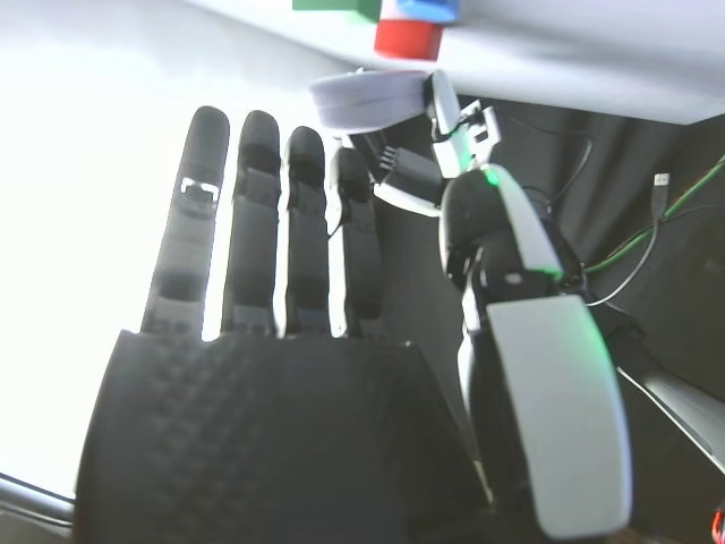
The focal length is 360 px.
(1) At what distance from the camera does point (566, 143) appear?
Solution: About 79.4cm
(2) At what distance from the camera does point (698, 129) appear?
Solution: About 70.4cm
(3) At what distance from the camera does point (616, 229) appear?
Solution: About 80.3cm
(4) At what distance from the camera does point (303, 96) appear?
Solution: About 61.8cm
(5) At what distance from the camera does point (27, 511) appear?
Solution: About 33.7cm
